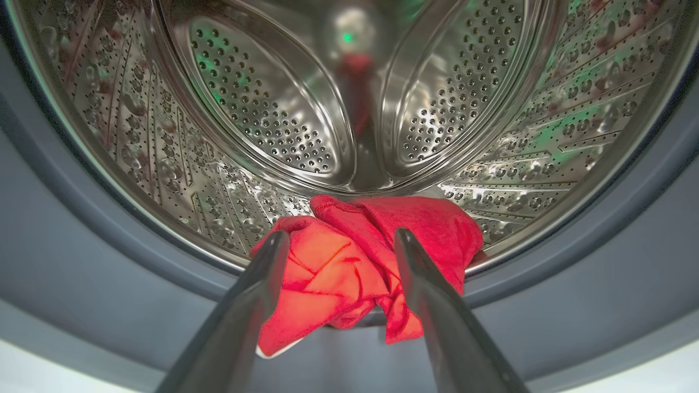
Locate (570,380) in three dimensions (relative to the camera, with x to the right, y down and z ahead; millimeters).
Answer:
(101, 87, 114)

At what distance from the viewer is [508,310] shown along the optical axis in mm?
154

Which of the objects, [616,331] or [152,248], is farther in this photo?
[152,248]

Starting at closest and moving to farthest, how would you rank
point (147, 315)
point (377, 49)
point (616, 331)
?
1. point (616, 331)
2. point (147, 315)
3. point (377, 49)

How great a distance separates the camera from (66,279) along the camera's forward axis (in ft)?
0.386

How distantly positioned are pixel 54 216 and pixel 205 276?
90mm

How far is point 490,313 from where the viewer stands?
16.2 cm

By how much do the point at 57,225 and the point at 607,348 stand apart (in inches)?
10.29

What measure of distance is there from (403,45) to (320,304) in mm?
310

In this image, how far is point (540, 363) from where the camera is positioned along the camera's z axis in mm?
126

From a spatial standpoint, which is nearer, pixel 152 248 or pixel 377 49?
pixel 152 248

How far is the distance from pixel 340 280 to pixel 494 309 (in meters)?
0.097

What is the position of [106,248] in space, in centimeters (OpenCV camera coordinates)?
(-13.8, 3.4, 14.5)

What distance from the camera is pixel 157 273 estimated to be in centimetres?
16.6

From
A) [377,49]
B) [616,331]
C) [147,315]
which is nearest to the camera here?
[616,331]

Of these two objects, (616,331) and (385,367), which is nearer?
(616,331)

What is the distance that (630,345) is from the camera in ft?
0.331

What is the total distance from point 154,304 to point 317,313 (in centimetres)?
9.5

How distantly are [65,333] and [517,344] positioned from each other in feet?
0.724

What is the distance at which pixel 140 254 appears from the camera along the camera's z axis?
16.3cm

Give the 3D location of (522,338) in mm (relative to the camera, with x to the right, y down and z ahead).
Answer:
(93, 81, 139)

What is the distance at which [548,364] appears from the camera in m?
0.124

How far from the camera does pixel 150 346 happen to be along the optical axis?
0.134 metres
